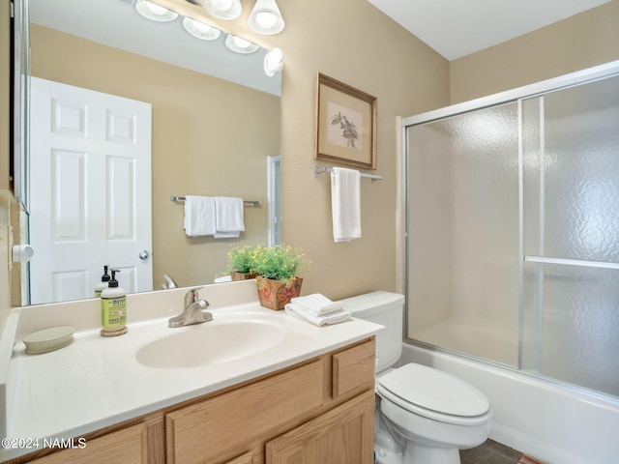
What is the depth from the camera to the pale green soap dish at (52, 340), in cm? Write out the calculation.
Opposite edges: (23, 342), (74, 330)
Physical size across the view ≈ 13.7 cm
Apparent size = sqrt((74 - 23)^2 + (342 - 330)^2) = 52 px
Focal length ≈ 310 px
Depth = focal length * physical size / apparent size = 310 * 13.7 / 52 = 81.7 cm
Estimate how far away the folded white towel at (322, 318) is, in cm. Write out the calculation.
Opposite edges: (284, 309), (351, 317)
Physical size across the view ≈ 23.0 cm
Apparent size = sqrt((351 - 284)^2 + (317 - 309)^2) = 67 px
Depth = focal length * physical size / apparent size = 310 * 23.0 / 67 = 106.4 cm
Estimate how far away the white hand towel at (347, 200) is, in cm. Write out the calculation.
Opposite edges: (345, 168), (346, 241)
Physical size across the view ≈ 37.6 cm
Apparent size = sqrt((346 - 345)^2 + (241 - 168)^2) = 73 px
Depth = focal length * physical size / apparent size = 310 * 37.6 / 73 = 159.7 cm
